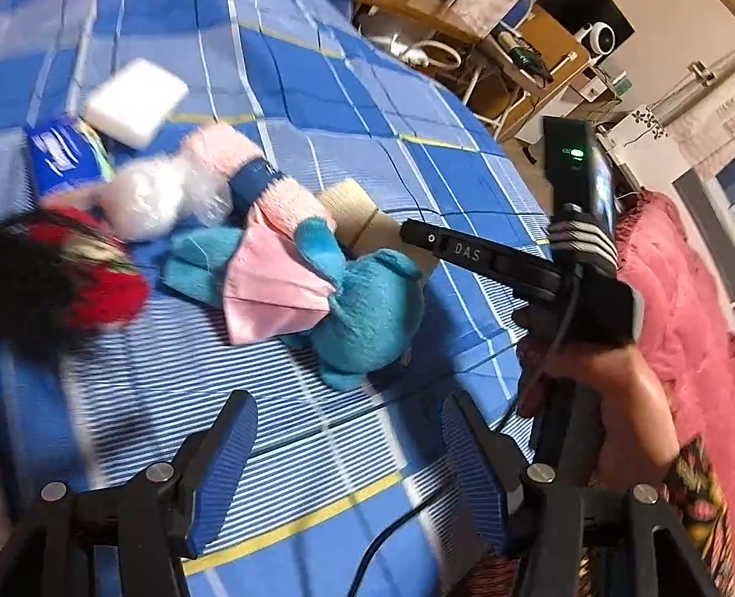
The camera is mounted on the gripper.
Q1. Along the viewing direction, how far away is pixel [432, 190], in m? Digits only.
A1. 0.395

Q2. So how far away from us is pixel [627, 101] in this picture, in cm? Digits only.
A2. 195.9

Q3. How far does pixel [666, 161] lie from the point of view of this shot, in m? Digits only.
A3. 1.837

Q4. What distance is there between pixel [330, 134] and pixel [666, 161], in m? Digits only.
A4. 2.619

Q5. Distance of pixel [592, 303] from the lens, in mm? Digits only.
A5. 153

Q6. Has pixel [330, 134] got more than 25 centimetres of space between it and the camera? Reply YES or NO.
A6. YES

